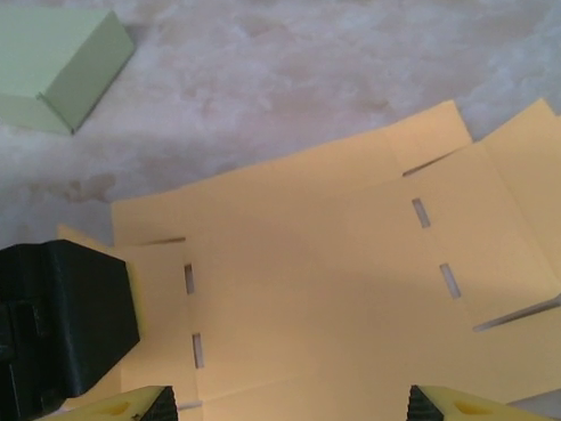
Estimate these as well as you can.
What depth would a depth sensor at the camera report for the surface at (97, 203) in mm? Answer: 330
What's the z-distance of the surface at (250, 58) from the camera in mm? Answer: 378
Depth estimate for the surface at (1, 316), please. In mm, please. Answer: 148
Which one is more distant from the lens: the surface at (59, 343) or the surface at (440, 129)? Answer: surface at (440, 129)
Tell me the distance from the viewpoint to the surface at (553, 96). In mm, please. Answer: 291
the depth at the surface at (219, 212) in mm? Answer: 300
